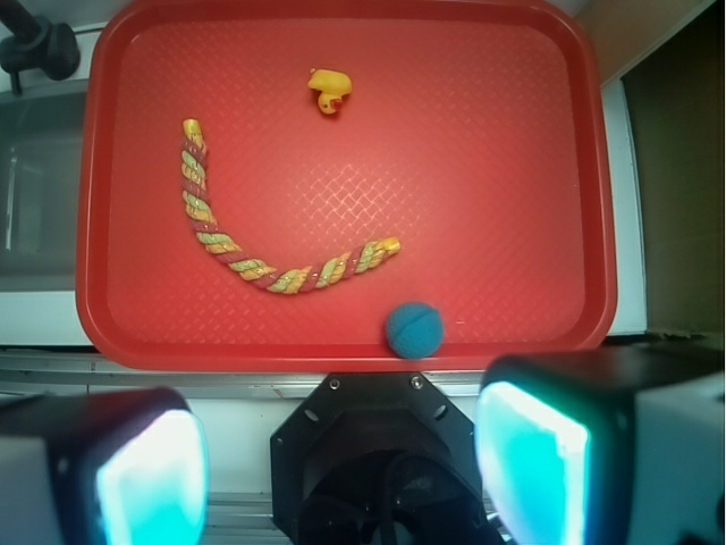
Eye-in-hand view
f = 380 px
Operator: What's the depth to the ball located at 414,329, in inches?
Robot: 9.7 in
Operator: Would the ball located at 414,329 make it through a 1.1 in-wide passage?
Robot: No
